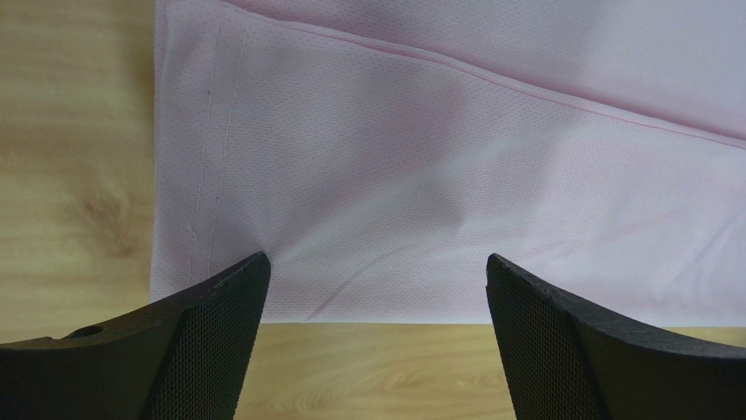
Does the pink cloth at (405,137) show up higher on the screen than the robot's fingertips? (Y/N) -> Y
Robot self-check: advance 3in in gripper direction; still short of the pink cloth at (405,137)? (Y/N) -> N
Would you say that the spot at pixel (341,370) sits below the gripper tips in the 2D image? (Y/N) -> Y
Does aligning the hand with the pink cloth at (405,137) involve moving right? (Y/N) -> Y
